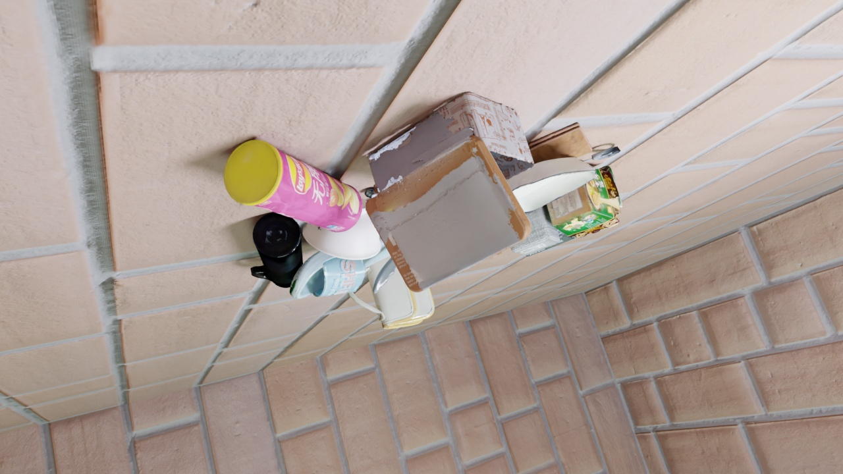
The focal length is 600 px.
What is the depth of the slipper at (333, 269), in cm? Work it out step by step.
Edge pixels: (300, 266), (389, 257)
Physical span across the view ≈ 15.3 cm
Span in pixels = √((389 − 300)² + (266 − 257)²) = 89 px
Depth = focal length × physical span ÷ span in pixels = 600 × 15.3 ÷ 89 = 103.1 cm
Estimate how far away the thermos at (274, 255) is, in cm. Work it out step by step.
Edge pixels: (277, 213), (277, 286)
Physical span across the view ≈ 11.7 cm
Span in pixels = 286 − 213 = 73 px
Depth = focal length × physical span ÷ span in pixels = 600 × 11.7 ÷ 73 = 96.2 cm
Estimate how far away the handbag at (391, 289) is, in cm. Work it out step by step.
Edge pixels: (367, 267), (430, 316)
Physical span across the view ≈ 16.7 cm
Span in pixels = √((430 − 367)² + (316 − 267)²) = 80 px
Depth = focal length × physical span ÷ span in pixels = 600 × 16.7 ÷ 80 = 125.2 cm
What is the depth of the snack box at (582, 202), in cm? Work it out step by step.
Edge pixels: (548, 217), (618, 192)
Physical span across the view ≈ 13.4 cm
Span in pixels = √((618 − 548)² + (217 − 192)²) = 74 px
Depth = focal length × physical span ÷ span in pixels = 600 × 13.4 ÷ 74 = 108.6 cm
